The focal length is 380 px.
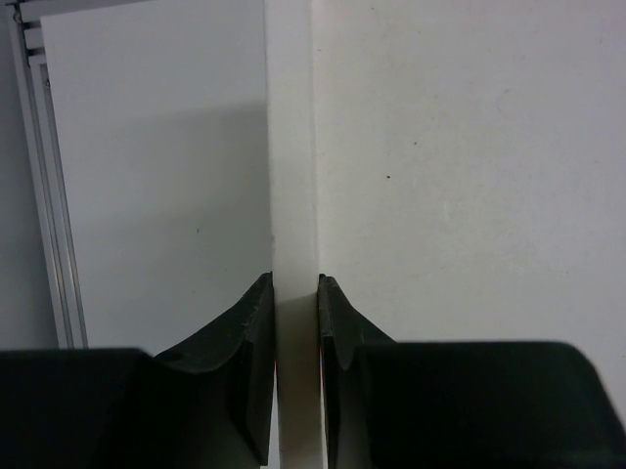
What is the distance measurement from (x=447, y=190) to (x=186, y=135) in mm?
316

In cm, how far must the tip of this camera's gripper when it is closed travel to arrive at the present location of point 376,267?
3.7

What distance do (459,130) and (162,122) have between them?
13.12 inches

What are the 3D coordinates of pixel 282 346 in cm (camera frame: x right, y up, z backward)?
(-1.2, -3.7, -12.8)

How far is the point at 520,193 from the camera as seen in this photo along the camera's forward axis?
17.1cm

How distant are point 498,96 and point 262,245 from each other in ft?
0.926

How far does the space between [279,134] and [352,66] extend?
5.7cm

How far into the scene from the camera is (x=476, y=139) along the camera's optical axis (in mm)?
168

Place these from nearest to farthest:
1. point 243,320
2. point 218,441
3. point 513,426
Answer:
point 513,426 < point 218,441 < point 243,320

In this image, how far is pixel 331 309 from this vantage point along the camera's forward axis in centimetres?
10.4

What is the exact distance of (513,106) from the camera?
168mm

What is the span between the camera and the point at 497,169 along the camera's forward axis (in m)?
0.170

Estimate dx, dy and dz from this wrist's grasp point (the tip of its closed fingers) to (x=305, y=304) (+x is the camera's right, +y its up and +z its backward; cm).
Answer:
(0.3, -0.5, 2.0)

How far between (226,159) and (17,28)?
0.957 feet

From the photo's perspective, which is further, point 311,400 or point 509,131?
point 509,131

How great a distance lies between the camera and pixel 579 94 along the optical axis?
0.168 metres

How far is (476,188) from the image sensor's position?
6.68 inches

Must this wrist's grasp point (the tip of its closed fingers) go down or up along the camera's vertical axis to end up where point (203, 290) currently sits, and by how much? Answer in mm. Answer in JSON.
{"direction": "down", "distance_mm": 41}

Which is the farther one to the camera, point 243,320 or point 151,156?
point 151,156

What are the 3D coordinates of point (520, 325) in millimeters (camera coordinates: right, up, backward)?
(92, -41, -172)

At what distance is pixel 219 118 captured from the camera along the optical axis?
40.1 centimetres

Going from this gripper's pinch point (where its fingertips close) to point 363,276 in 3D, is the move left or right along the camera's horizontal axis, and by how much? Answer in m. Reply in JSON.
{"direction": "right", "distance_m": 0.027}

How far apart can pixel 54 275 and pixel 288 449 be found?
42.9cm

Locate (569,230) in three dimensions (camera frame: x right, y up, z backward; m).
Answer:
(0.115, 0.002, -0.172)

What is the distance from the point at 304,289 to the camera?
0.129 m

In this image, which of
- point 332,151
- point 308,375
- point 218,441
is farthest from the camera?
point 332,151

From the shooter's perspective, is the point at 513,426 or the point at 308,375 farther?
the point at 308,375
